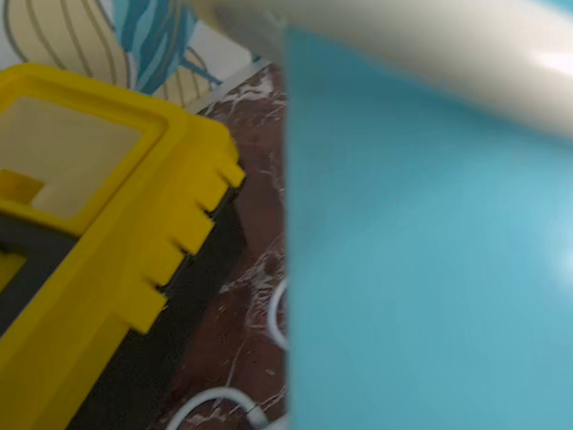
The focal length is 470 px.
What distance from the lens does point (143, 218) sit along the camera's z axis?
336 millimetres

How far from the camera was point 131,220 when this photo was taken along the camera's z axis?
0.33m

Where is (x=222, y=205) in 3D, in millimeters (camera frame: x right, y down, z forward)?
(-40, -8, 376)

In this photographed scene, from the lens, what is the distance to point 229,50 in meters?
0.65

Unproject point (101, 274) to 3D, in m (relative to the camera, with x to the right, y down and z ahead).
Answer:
(-0.097, 0.029, 0.320)

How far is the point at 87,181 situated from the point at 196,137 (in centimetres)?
6.7

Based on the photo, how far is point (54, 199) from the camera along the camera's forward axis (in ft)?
1.12

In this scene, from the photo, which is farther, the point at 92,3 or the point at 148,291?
the point at 92,3

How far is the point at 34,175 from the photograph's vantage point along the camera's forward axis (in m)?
0.35

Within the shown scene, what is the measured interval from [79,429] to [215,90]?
414 mm

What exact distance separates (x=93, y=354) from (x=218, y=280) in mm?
162

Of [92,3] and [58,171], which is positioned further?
[92,3]

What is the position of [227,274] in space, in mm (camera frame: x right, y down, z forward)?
(-47, 50, 492)

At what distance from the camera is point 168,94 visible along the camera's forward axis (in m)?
0.63

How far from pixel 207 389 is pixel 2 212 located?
0.660 feet

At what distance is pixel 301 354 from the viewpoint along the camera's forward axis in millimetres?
57

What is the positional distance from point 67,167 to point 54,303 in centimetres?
8.9

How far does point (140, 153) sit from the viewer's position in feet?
1.15

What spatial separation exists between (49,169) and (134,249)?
75mm

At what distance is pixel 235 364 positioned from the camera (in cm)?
45.7
